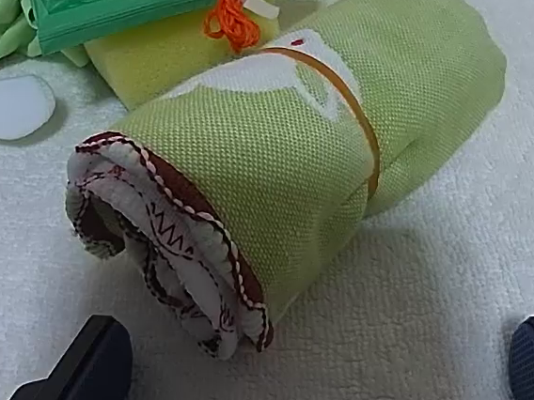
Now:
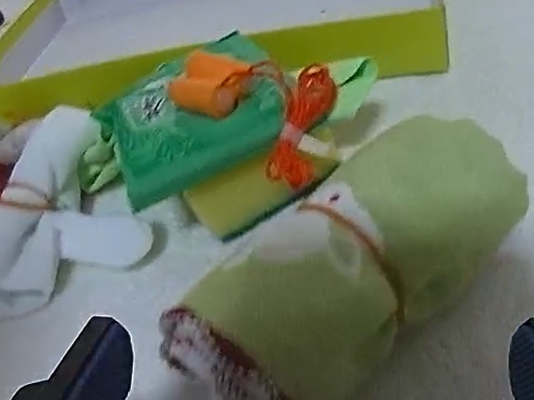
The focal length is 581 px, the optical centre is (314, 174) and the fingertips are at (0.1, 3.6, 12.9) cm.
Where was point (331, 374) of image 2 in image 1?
[295, 242]
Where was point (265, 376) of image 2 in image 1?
[221, 225]
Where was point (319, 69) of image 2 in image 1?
out of view
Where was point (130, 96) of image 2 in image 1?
out of view
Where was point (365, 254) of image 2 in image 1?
[340, 100]
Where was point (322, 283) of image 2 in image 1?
[294, 120]
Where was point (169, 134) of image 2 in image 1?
out of view
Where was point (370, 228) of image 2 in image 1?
[343, 73]
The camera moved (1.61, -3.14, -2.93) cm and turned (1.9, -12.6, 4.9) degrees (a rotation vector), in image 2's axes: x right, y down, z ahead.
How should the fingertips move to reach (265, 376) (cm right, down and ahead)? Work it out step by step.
Same point in image 1: (221, 225)
Lens distortion: small
Without the rotation = (221, 225) rotated by (-1.9, 12.6, -4.9) degrees = (355, 246)
Shift in y = 246 - 376 = -130 px
Pixels from centre = 246 - 174 = 72 px
Depth = (focal length * move down - pixels from centre * move ahead) / shift = (581 * (-3.14) - 72 * (-2.93)) / (-130) = (-1824.34 - (-210.96)) / (-130) = -1613.38 / (-130) = 12.4 cm
Right of the camera: about -1.1 cm
Down from the camera: about 4.5 cm
From the fingertips = (right, down, depth) - fingertips = (-1.1, 4.5, 12.4) - (0.1, 3.6, 12.9) = (-1.2, 0.9, -0.5) cm
Between the fingers? yes
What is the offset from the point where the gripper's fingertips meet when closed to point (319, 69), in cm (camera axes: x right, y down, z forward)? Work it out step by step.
Same point in image 1: out of view, so can't triangulate
Depth: about 18.5 cm
Right of the camera = (x - centre x) * depth / focal length = (319 - 314) * 18.5 / 581 = 0.2 cm
Down from the camera = (y - centre y) * depth / focal length = (69 - 174) * 18.5 / 581 = -3.3 cm
From the fingertips = (right, down, depth) - fingertips = (0.2, -3.3, 18.5) - (0.1, 3.6, 12.9) = (0.1, -6.9, 5.6) cm
Between the fingers? no
